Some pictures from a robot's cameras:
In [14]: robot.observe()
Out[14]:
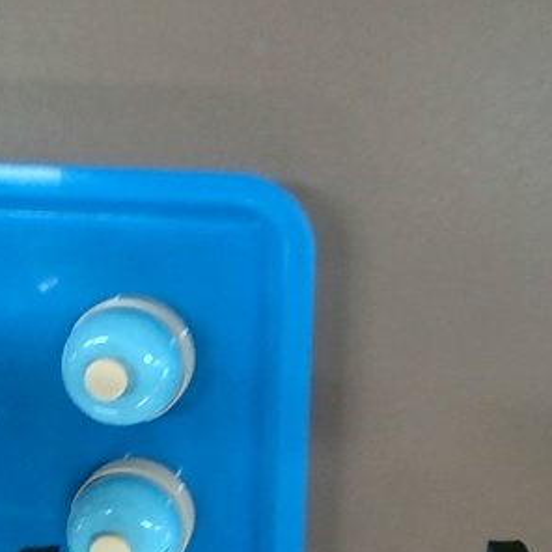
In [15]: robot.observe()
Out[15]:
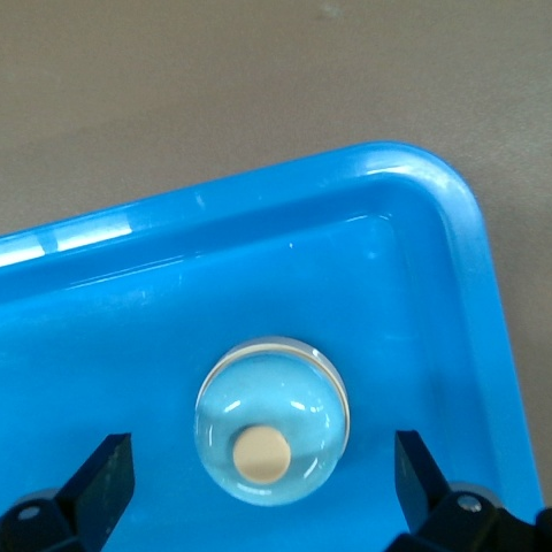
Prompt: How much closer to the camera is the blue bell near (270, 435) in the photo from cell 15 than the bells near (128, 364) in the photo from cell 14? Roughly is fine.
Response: 7 inches

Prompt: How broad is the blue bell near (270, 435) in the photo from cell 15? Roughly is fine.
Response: ~2 inches

